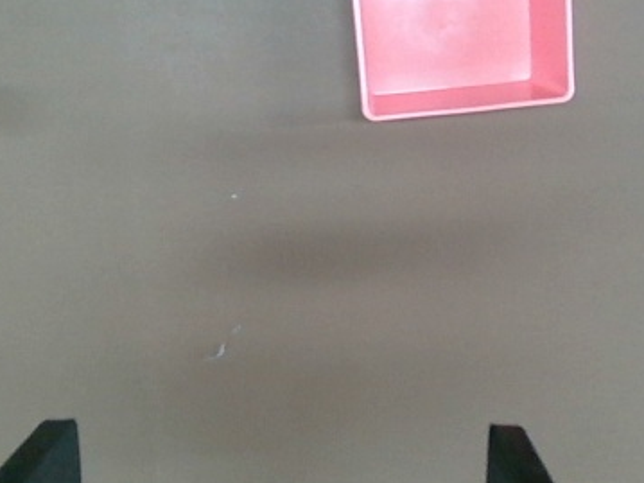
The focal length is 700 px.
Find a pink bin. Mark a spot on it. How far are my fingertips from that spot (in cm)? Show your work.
Where the fingertips would meet: pixel (290, 442), depth: about 16.4 cm
Pink bin: pixel (465, 24), depth: about 52.8 cm
Forward = object depth - fingertip depth = 52.8 - 16.4 = 36.4 cm
Right of the fingertips: about 10.9 cm
Down from the fingertips: about -18.5 cm
Distance = sqrt(forward^2 + right^2 + down^2) = sqrt(36.4^2 + 10.9^2 + (-18.5)^2) = 42.3 cm
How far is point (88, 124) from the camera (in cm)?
53.9
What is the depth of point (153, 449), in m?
0.61
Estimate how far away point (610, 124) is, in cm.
54.9
